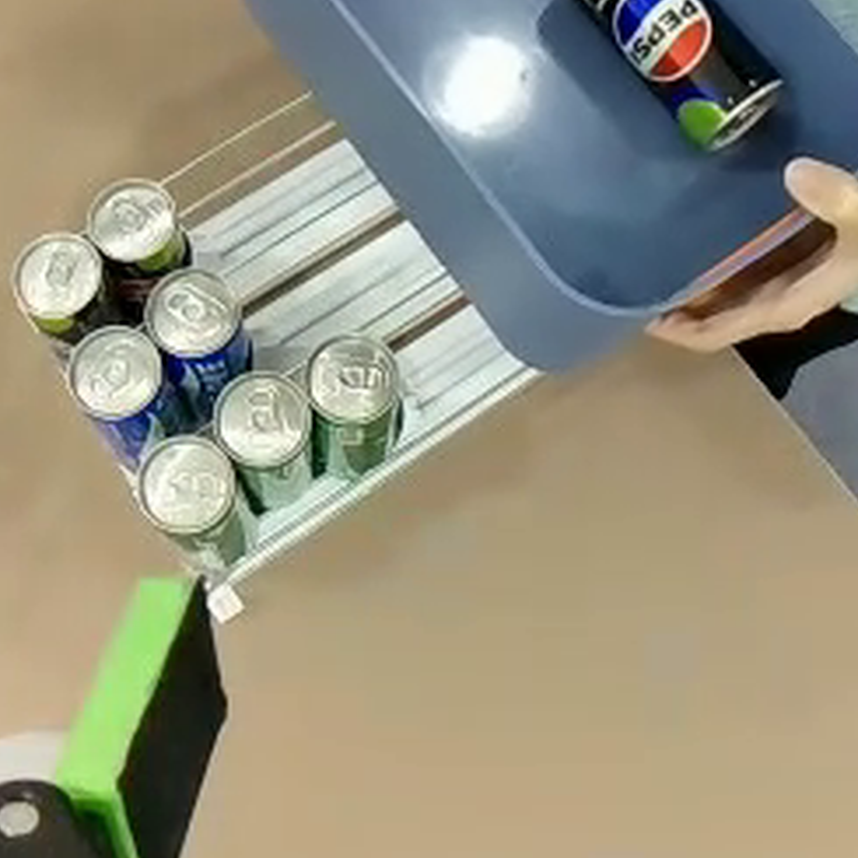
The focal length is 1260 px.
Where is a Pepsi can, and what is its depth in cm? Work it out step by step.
Pixel: (709, 75)
Edges: (632, 62), (704, 1)
Size in pixels = √((704 - 632)² + (62 - 1)²) = 94 px
Actual size ≈ 4.6 cm
Depth = focal length · actual size / size in pixels = 1260 · 4.6 / 94 = 61.7 cm
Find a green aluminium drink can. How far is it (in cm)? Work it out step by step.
Pixel: (348, 372)
Edges: (313, 407), (400, 407)
Size in pixels = 400 - 313 = 87 px
Actual size ≈ 4.6 cm
Depth = focal length · actual size / size in pixels = 1260 · 4.6 / 87 = 66.6 cm
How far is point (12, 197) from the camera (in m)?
0.828
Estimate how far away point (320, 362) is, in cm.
66.7
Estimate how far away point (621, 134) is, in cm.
63.6
